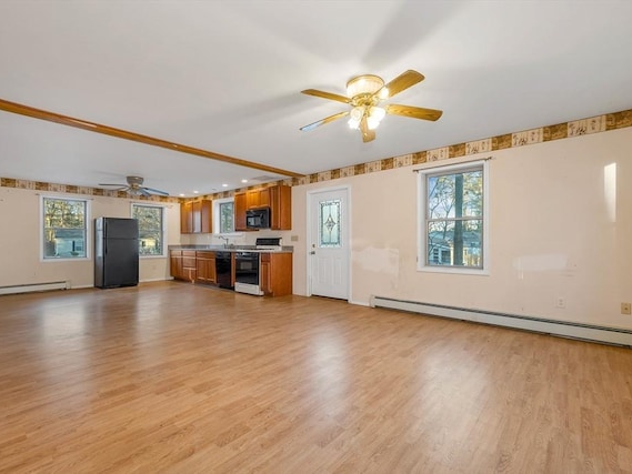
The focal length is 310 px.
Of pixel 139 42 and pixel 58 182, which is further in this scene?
pixel 58 182

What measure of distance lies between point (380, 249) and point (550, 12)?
11.6 feet

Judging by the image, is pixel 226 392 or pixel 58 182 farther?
pixel 58 182

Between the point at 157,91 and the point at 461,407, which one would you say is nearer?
the point at 461,407

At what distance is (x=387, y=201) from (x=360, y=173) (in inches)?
27.9

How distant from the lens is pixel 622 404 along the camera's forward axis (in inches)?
82.3

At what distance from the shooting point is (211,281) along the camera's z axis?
24.2 ft

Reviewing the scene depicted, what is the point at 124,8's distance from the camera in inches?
67.2

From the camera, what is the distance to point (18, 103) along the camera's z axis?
2781 mm

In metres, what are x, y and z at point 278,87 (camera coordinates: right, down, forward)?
(-0.32, -1.25, 2.59)

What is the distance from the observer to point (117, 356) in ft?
9.31

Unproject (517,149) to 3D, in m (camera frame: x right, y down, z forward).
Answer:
(2.42, -1.06, 3.81)

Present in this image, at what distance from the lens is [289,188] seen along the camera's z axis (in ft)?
20.8

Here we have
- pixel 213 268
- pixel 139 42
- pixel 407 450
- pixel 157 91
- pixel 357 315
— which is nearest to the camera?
pixel 407 450

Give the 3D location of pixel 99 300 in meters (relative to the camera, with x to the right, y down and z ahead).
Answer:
(-3.91, 1.14, 5.54)

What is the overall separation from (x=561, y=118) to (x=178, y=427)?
4439 mm

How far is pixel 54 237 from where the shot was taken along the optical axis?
6768 millimetres

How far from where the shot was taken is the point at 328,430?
1.79 meters

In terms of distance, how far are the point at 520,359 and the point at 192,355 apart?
3.01 metres

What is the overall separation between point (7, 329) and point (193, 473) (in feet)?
12.7

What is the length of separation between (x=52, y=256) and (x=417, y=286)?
298 inches

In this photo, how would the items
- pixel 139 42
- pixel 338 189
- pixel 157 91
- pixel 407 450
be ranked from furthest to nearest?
pixel 338 189 > pixel 157 91 > pixel 139 42 > pixel 407 450

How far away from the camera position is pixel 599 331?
10.7 feet
